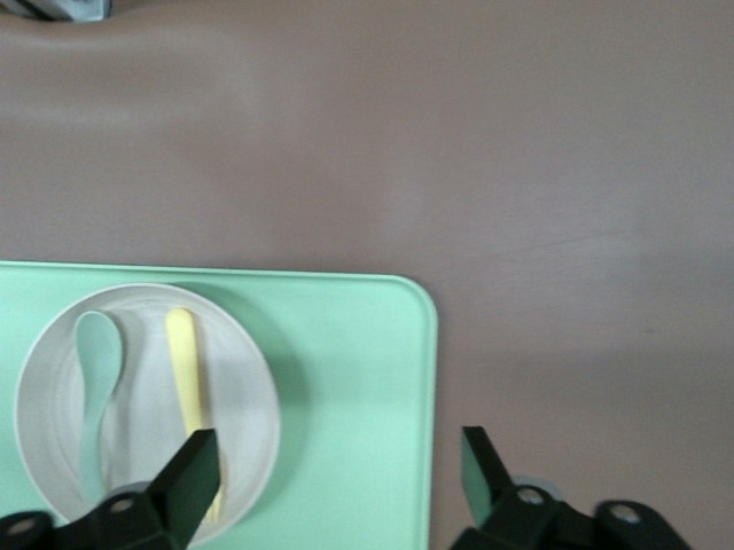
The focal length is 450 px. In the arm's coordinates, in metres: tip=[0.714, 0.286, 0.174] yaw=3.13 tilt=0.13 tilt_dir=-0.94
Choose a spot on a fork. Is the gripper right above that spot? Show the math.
Fork: pixel (185, 356)
Spot straight below the gripper: (371, 354)
Gap right in the picture ≈ -0.140 m
Gap up in the picture ≈ -0.001 m
Picture right, in the arm's axes = (cos(yaw), sin(yaw)) = (cos(3.13), sin(3.13)) = (-1.000, 0.012)
Picture up, in the arm's axes = (-sin(yaw), cos(yaw)) = (-0.012, -1.000)
Move = gap right × picture right + gap up × picture up = -0.140 × (-1.000, 0.012) + (-0.001) × (-0.012, -1.000) = (0.140, -0.001) m
Target = tip + move = (0.714, 0.286) + (0.140, -0.001) = (0.854, 0.285) m
Distance to move = √(0.140² + (-0.001)²) = 0.140 m
Lined up (within 0.02 m)? 0.140 ≥ 0.02, so no
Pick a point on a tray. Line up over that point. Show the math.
Tray: pixel (344, 379)
Spot straight below the gripper: (371, 354)
Gap right in the picture ≈ -0.021 m
Gap up in the picture ≈ -0.018 m
Picture right, in the arm's axes = (cos(yaw), sin(yaw)) = (cos(3.13), sin(3.13)) = (-1.000, 0.012)
Picture up, in the arm's axes = (-sin(yaw), cos(yaw)) = (-0.012, -1.000)
Move = gap right × picture right + gap up × picture up = -0.021 × (-1.000, 0.012) + (-0.018) × (-0.012, -1.000) = (0.021, 0.018) m
Target = tip + move = (0.714, 0.286) + (0.021, 0.018) = (0.735, 0.304) m
Distance to move = √(0.021² + 0.018²) = 0.028 m
Lined up to begin with (within 0.02 m)? 0.028 ≥ 0.02, so no
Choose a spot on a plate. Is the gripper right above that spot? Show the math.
Plate: pixel (142, 395)
Spot straight below the gripper: (371, 354)
Gap right in the picture ≈ -0.178 m
Gap up in the picture ≈ -0.032 m
Picture right, in the arm's axes = (cos(yaw), sin(yaw)) = (cos(3.13), sin(3.13)) = (-1.000, 0.012)
Picture up, in the arm's axes = (-sin(yaw), cos(yaw)) = (-0.012, -1.000)
Move = gap right × picture right + gap up × picture up = -0.178 × (-1.000, 0.012) + (-0.032) × (-0.012, -1.000) = (0.178, 0.030) m
Target = tip + move = (0.714, 0.286) + (0.178, 0.030) = (0.892, 0.316) m
Distance to move = √(0.178² + 0.030²) = 0.181 m
Lined up (within 0.02 m)? 0.181 ≥ 0.02, so no
